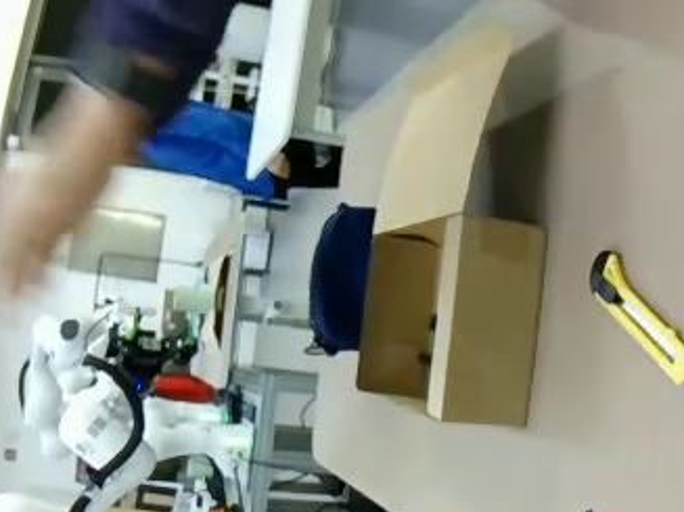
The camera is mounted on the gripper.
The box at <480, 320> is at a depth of 0.65 meters.
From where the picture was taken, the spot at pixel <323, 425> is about 1.29 meters away.
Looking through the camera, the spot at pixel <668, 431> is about 0.48 meters away.
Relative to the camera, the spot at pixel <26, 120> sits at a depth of 6.23 meters.
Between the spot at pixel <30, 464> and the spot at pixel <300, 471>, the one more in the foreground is the spot at pixel <300, 471>.
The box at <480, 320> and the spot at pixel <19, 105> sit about 6.44 meters from each other.
